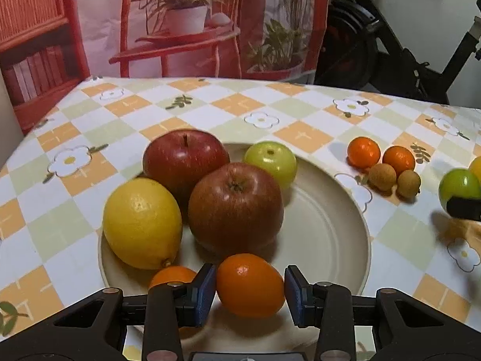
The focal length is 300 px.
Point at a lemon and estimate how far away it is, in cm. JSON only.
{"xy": [142, 223], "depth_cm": 17.1}
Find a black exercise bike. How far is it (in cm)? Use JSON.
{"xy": [390, 40], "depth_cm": 104.4}
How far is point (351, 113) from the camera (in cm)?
40.0
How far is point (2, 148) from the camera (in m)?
0.632
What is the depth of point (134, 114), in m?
0.364
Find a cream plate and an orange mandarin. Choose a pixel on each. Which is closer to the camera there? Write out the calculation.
Cream plate: at (341, 235), depth ~ 22.4 cm
Orange mandarin: at (249, 286), depth ~ 14.1 cm
Depths: 14.1 < 22.4
Closer to the camera: orange mandarin
